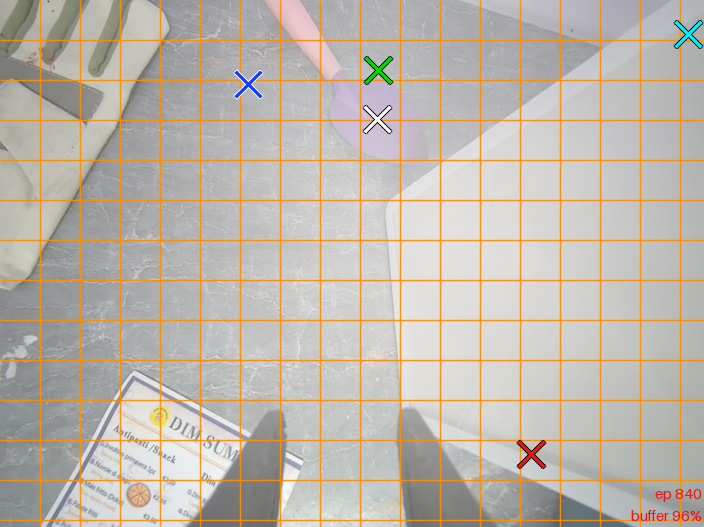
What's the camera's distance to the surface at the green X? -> 29.8 cm
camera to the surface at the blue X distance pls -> 27.1 cm
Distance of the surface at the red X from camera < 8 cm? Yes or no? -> No
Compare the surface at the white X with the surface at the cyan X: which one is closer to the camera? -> The surface at the cyan X
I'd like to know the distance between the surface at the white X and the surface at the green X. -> 5.8 cm
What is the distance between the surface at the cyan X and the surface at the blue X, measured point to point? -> 27.8 cm
